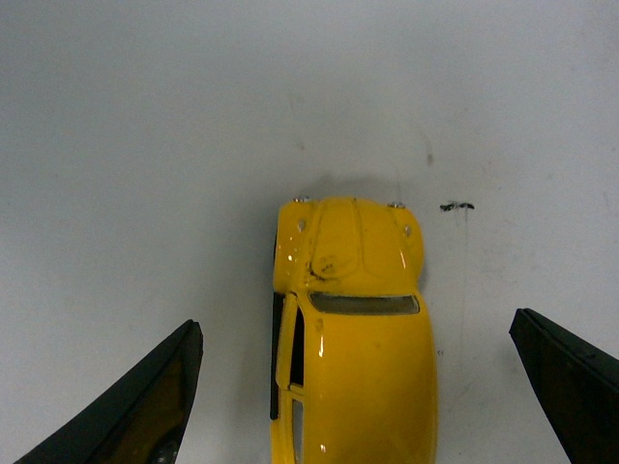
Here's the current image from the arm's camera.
Q1. how far away is the toy at (353,330) from the spot at pixel (311,445)
(Unit: inches)
A1. Around 1.1 inches.

Q2. How far from the camera would you say the toy at (353,330) is, in inches?
A2. 3.8 inches, roughly.

Q3. Quick one: depth of the spot at pixel (395,235), in inches?
A3. Roughly 4.5 inches from the viewpoint.

Q4. Is the spot at pixel (234,324) set back farther from the camera than the spot at pixel (600,56)? (yes/no)
A4. no

Q5. how about the spot at pixel (311,445), is it farther than 1.6 inches from the camera
(yes/no)
A5. yes

Q6. How much further from the lens than the spot at pixel (168,219) is the spot at pixel (598,99), in inches?
A6. 1.8 inches, approximately.

Q7. How far back from the lens is the spot at pixel (555,286), in inches?
A7. The camera is 5.9 inches from the spot at pixel (555,286).

